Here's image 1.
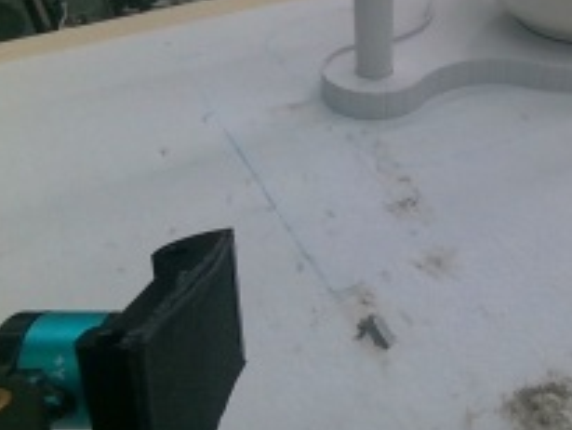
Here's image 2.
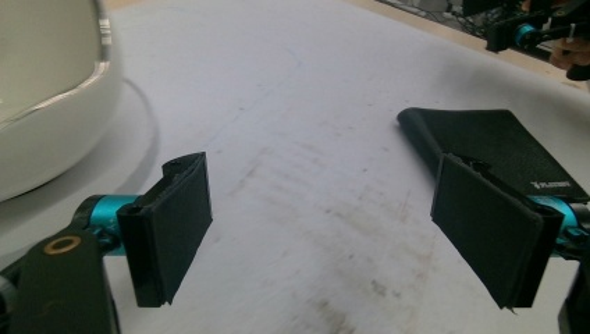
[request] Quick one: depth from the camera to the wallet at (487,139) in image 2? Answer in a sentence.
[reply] I'd estimate 235 mm.
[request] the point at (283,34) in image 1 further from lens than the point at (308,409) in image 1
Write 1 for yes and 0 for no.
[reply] 1
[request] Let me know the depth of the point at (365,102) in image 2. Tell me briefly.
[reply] 274 mm from the camera.
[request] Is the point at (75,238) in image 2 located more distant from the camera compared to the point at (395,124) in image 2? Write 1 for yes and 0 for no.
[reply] 0
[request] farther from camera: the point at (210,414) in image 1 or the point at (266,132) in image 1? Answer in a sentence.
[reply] The point at (266,132) in image 1 is further away.
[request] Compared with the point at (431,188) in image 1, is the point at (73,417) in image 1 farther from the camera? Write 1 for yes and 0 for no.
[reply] 0
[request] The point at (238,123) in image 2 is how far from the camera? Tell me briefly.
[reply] About 227 mm.
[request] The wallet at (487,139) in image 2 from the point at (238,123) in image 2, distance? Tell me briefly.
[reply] Around 194 mm.
